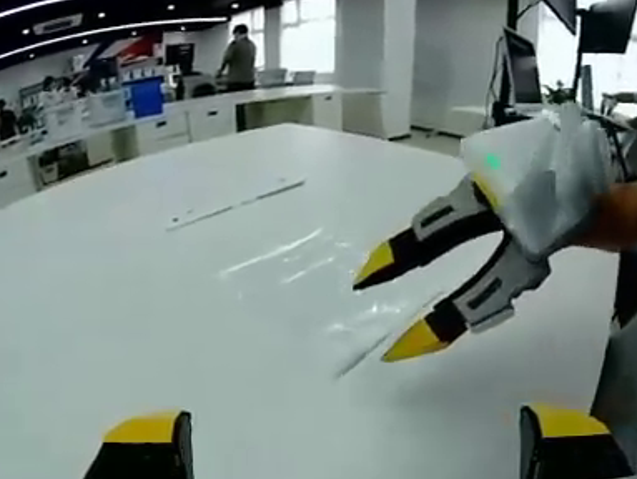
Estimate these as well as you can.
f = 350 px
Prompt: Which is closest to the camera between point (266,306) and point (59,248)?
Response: point (266,306)

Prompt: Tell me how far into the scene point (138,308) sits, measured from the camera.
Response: 36.0 centimetres

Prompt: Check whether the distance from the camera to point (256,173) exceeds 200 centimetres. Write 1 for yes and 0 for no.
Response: 0

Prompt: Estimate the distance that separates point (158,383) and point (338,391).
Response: 15.7 centimetres

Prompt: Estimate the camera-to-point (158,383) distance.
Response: 26.9 centimetres

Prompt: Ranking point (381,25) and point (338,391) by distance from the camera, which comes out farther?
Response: point (381,25)

